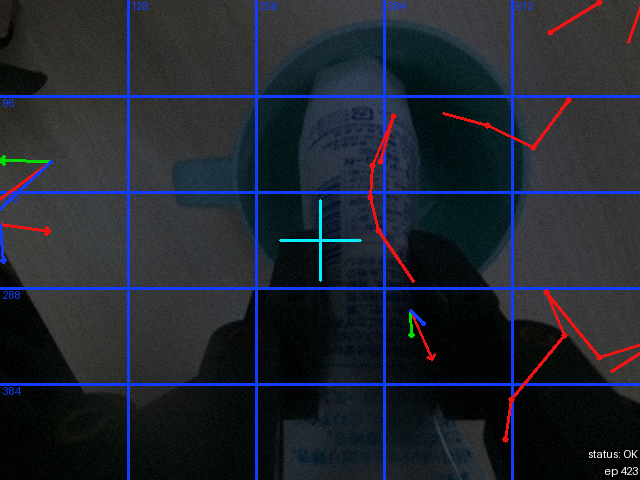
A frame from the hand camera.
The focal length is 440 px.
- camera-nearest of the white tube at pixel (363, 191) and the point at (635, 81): The white tube at pixel (363, 191)
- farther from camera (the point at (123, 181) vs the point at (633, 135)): The point at (123, 181)
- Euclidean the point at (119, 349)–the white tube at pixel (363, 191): 230 mm
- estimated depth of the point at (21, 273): 268 mm
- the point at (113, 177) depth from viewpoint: 248 mm
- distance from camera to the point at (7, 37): 234 mm
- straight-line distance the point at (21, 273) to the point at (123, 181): 92 mm
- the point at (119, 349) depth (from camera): 268 mm
